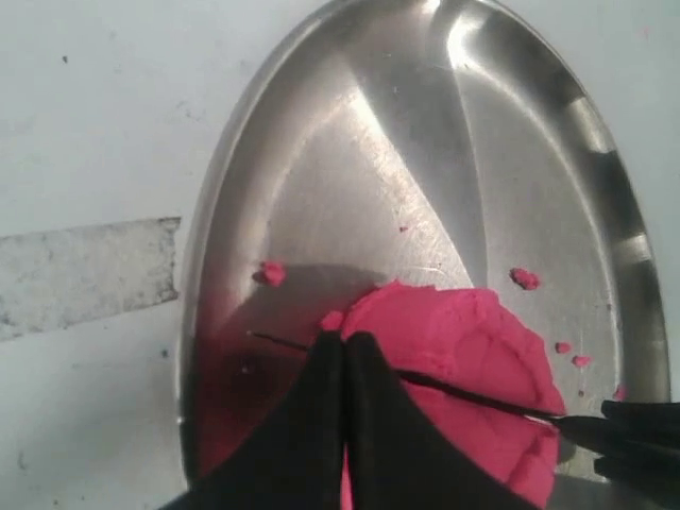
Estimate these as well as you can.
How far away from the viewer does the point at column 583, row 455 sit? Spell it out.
twenty-three centimetres

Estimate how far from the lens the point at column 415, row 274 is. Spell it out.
eighteen centimetres

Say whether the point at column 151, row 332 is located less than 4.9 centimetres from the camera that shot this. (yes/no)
no

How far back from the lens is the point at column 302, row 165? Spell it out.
fifteen centimetres

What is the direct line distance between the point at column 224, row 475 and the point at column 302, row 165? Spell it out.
ten centimetres

